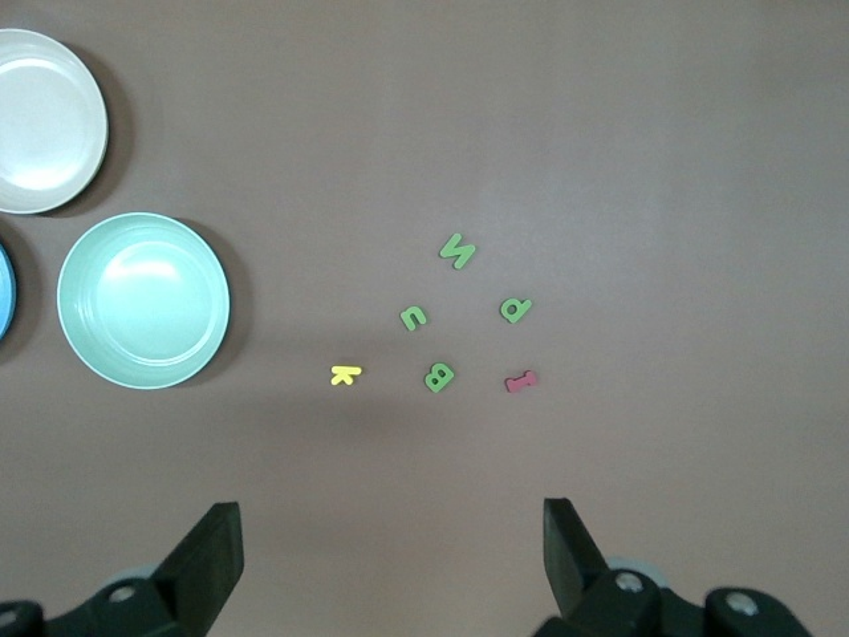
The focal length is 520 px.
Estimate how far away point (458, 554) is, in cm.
60.4
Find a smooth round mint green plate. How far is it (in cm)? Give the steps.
Pixel: (142, 297)
Opposite edges: (143, 212), (143, 388)
Size in pixels = 388 − 212 = 176 px
Real size ≈ 19.7 cm
Depth = focal length × real size / size in pixels = 520 × 19.7 / 176 = 58.2 cm
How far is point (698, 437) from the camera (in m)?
0.580
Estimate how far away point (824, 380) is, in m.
0.569
